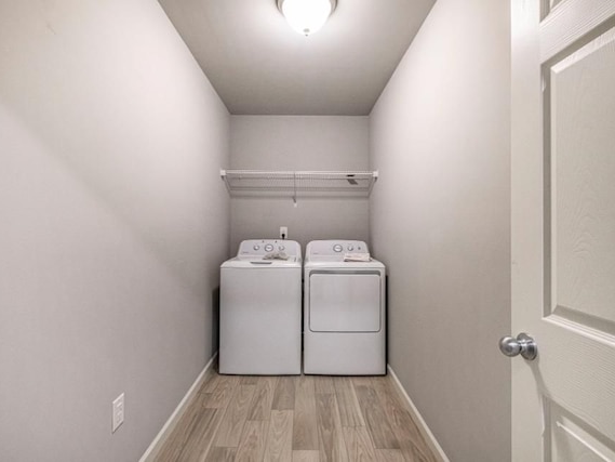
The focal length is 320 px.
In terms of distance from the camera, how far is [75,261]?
3.44 ft

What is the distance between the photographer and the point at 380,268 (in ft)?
8.37

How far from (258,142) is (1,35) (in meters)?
2.58

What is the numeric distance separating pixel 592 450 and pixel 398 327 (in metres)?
1.75

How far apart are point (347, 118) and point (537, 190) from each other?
2854mm

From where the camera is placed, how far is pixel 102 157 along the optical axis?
3.90ft

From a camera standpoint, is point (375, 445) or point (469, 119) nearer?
point (469, 119)

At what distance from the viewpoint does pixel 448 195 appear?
1541 millimetres

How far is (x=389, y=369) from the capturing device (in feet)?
8.25

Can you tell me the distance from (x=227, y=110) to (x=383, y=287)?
7.28 ft

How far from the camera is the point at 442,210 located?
5.25ft

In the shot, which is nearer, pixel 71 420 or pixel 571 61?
pixel 571 61

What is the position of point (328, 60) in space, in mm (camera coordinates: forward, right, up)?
(2248, 141, 1180)

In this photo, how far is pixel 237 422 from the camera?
1914 mm

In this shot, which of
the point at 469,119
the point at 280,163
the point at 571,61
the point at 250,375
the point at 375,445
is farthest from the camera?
the point at 280,163

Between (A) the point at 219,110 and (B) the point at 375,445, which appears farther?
(A) the point at 219,110

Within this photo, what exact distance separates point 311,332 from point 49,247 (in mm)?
1938

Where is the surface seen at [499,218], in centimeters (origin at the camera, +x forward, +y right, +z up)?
(112, 66, 4)

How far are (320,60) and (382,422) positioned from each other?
7.73ft

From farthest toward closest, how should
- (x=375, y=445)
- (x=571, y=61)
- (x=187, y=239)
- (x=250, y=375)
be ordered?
(x=250, y=375)
(x=187, y=239)
(x=375, y=445)
(x=571, y=61)

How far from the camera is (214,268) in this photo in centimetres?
272

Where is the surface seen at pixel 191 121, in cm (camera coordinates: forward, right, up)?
(218, -78, 73)

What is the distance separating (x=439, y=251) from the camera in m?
1.64
